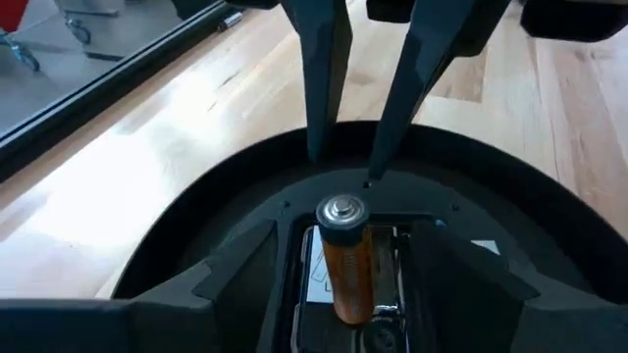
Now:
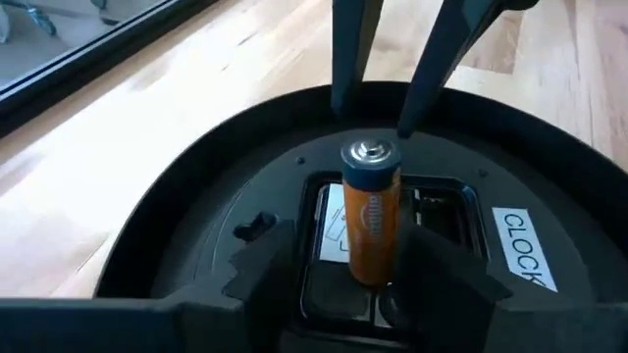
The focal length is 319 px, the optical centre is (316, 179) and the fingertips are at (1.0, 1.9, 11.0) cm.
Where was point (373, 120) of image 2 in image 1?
[353, 156]
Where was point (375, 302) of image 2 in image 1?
[360, 339]
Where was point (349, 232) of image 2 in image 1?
[333, 279]
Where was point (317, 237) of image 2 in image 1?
[304, 279]
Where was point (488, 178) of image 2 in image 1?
[459, 212]
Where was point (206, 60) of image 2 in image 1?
[192, 101]
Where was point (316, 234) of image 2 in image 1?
[303, 276]
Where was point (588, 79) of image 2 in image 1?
[549, 103]
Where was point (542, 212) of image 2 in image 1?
[508, 243]
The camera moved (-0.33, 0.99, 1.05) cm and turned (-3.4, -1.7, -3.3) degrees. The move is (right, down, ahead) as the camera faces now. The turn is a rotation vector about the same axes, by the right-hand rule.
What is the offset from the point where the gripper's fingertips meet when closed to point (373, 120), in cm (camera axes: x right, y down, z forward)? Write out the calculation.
Match in image 1: (353, 156)
Lens distortion: small
Corrected for the turn = (353, 156) rotated by (3.4, 1.7, 3.3) degrees = (365, 139)
Shift in y = 139 - 120 = 19 px
Pixels from centre = 139 - 179 = -40 px
Depth = (focal length * move down - pixels from centre * move ahead) / shift = (319 * 0.99 - (-40) * 1.05) / 19 = (315.81 - (-42)) / 19 = 357.81 / 19 = 18.8 cm
Right of the camera = (x - centre x) * depth / focal length = (373 - 316) * 18.8 / 319 = 3.4 cm
Down from the camera = (y - centre y) * depth / focal length = (120 - 179) * 18.8 / 319 = -3.5 cm
From the fingertips = (right, down, depth) - fingertips = (3.4, -3.5, 18.8) - (1.0, 1.9, 11.0) = (2.4, -5.4, 7.8) cm
Between the fingers? no
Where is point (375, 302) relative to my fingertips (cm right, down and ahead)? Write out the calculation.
Match in image 1: (360, 339)
Lens distortion: small
Corrected for the turn = (360, 339) rotated by (3.4, 1.7, 3.3) degrees = (360, 319)
Shift in y = 319 - 302 = 17 px
Pixels from centre = 319 - 179 = 140 px
Depth = (focal length * move down - pixels from centre * move ahead) / shift = (319 * 0.99 - 140 * 1.05) / 17 = (315.81 - 147) / 17 = 168.81 / 17 = 9.9 cm
Right of the camera = (x - centre x) * depth / focal length = (375 - 316) * 9.9 / 319 = 1.8 cm
Down from the camera = (y - centre y) * depth / focal length = (302 - 179) * 9.9 / 319 = 3.8 cm
From the fingertips = (right, down, depth) - fingertips = (1.8, 3.8, 9.9) - (1.0, 1.9, 11.0) = (0.8, 1.9, -1.1) cm
Between the fingers? maybe
